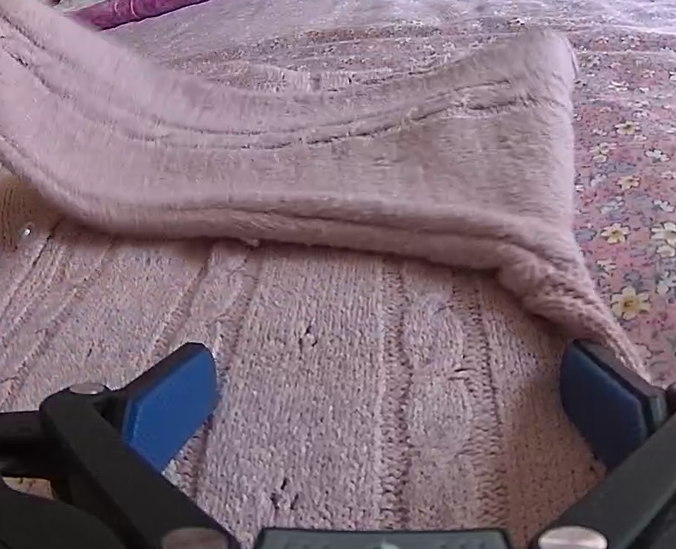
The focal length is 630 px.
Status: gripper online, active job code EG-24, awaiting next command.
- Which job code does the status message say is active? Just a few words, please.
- EG-24
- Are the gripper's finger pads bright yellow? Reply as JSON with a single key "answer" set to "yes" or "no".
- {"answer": "no"}
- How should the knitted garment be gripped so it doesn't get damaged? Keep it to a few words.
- Gently, without snagging the yarn
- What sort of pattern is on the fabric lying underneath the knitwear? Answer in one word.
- Floral
- Tell me the distance between the camera and the pink knitted cardigan @ (371, 354).
- 0.163 m.
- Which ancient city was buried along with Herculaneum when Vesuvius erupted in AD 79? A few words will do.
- Pompeii
